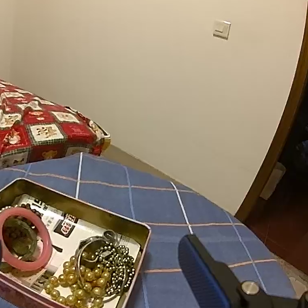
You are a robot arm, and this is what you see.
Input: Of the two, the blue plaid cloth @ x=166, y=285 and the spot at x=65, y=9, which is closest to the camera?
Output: blue plaid cloth @ x=166, y=285
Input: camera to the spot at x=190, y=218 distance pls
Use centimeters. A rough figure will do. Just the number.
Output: 41
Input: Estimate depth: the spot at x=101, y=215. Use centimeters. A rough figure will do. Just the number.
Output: 31
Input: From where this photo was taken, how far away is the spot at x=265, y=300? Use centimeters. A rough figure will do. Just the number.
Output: 7
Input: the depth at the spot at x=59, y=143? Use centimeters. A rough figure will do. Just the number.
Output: 56
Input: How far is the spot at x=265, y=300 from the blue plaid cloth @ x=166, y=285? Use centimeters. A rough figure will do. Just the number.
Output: 24
